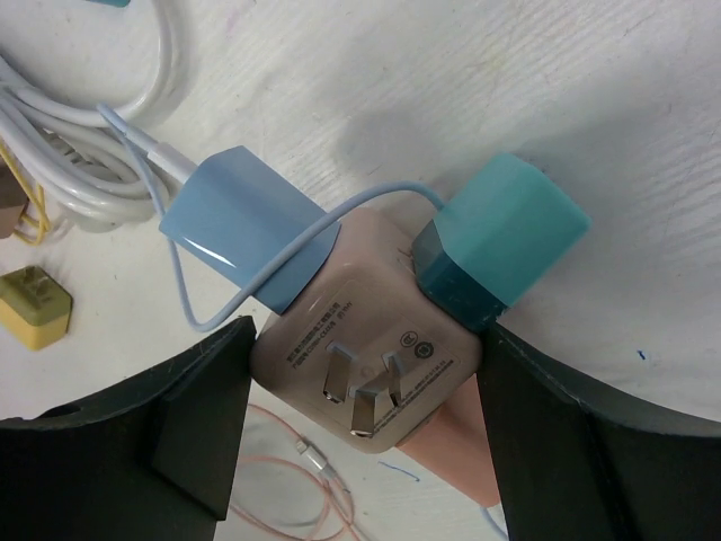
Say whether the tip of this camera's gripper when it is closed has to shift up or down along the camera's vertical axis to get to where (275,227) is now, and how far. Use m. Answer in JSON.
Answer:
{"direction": "up", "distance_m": 0.032}

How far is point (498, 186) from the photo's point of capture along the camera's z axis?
12.0cm

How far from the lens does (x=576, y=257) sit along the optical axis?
0.16 meters

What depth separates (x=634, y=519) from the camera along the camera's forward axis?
0.06 m

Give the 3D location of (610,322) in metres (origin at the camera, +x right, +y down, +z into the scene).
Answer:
(0.089, 0.017, 0.162)

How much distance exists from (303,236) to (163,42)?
132 mm

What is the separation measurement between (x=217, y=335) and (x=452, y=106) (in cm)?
11.0

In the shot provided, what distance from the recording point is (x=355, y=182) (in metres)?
0.18

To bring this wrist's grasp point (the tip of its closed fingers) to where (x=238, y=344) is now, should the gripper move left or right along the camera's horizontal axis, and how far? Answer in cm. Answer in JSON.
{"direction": "left", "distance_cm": 3.6}

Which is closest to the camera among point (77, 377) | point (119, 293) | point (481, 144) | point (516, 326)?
point (481, 144)

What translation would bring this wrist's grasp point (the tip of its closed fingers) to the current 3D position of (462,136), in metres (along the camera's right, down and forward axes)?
(0.035, -0.069, 0.010)

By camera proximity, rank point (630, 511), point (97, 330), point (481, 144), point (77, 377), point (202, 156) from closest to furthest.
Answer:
point (630, 511) < point (481, 144) < point (202, 156) < point (97, 330) < point (77, 377)

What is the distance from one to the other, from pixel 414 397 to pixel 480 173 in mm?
73

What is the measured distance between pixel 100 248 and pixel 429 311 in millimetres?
237

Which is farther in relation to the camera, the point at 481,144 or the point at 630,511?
the point at 481,144

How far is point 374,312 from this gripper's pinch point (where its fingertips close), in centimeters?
2.6

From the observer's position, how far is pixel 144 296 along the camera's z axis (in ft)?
0.89

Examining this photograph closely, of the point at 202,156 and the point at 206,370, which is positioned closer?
the point at 206,370

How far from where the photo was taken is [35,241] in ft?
0.98

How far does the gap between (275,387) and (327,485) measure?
0.522ft

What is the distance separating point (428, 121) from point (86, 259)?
24.2 centimetres

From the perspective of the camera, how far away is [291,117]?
185 millimetres

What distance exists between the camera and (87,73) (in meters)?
0.22

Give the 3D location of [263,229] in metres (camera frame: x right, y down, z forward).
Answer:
(-0.029, -0.013, 0.119)

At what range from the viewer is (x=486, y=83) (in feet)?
0.49

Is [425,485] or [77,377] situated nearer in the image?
[425,485]

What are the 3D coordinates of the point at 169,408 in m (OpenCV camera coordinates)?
(-0.038, 0.025, 0.084)
